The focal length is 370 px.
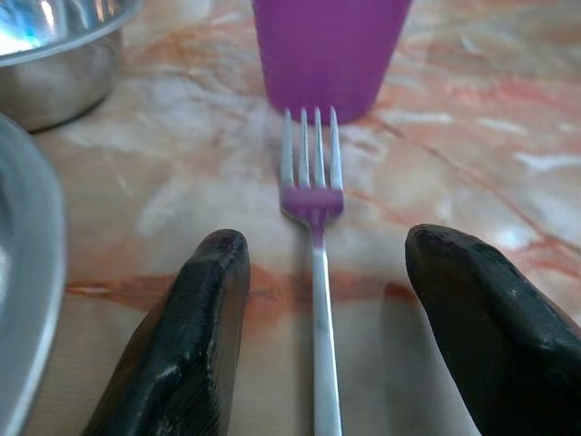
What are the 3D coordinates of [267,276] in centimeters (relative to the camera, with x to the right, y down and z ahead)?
(-0.7, 1.9, 11.0)

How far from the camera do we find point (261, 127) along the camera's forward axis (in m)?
0.166

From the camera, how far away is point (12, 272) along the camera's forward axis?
103 mm

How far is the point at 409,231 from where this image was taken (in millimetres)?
107

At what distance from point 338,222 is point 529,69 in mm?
179

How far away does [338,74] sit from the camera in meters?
0.145

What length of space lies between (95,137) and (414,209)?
134mm

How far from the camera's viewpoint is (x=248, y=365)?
0.090 meters

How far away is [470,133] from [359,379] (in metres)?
0.127

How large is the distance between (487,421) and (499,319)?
2.2 cm

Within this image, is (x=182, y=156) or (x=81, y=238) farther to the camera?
(x=182, y=156)

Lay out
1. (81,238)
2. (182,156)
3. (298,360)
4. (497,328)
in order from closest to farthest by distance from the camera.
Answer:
(497,328) < (298,360) < (81,238) < (182,156)

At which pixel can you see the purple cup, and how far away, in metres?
(327, 55), 0.139 metres

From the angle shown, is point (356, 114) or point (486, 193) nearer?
point (486, 193)

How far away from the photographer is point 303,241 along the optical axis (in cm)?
12.0

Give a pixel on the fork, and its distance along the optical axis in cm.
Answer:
(313, 236), 11.9 cm

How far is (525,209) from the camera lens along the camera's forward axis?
132mm

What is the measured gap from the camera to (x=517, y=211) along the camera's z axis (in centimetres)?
13.2

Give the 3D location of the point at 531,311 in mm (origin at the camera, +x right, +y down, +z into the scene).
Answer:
(40, 17, 61)
